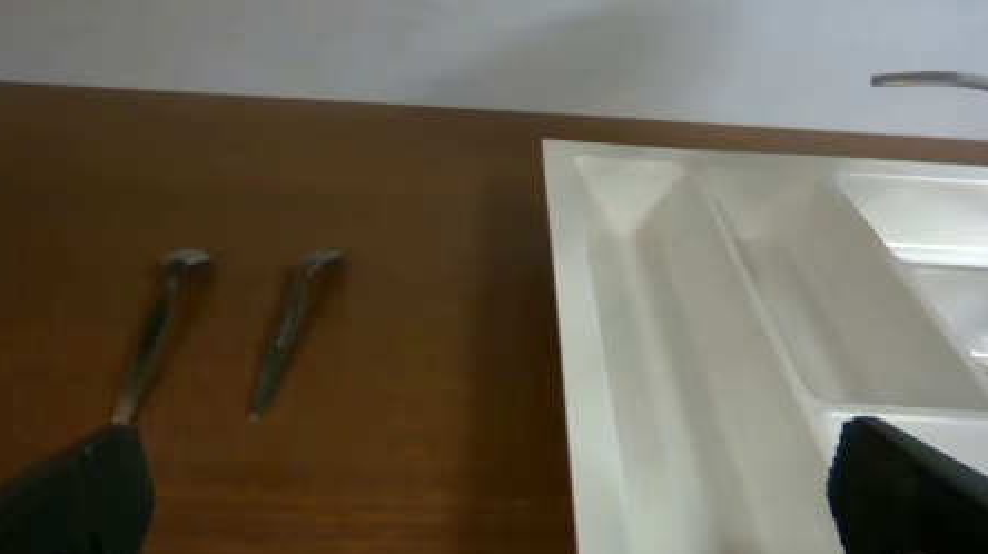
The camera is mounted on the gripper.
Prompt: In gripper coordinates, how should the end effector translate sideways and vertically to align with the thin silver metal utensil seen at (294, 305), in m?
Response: left 0.108 meters; down 0.146 meters

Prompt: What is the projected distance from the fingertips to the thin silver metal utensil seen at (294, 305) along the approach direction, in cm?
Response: 25.0 centimeters

